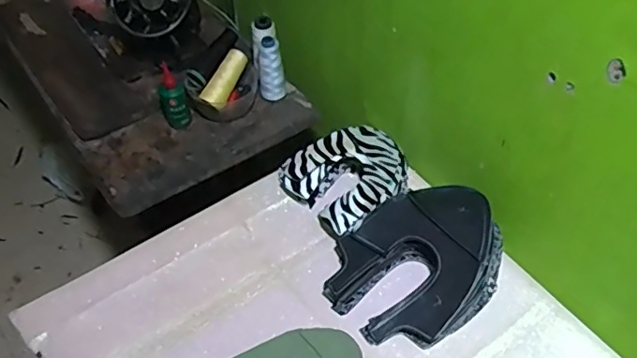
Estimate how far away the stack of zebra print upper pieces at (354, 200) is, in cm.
85.1
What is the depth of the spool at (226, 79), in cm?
95.0
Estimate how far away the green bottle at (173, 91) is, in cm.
92.7
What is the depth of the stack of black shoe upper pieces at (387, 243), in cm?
75.7
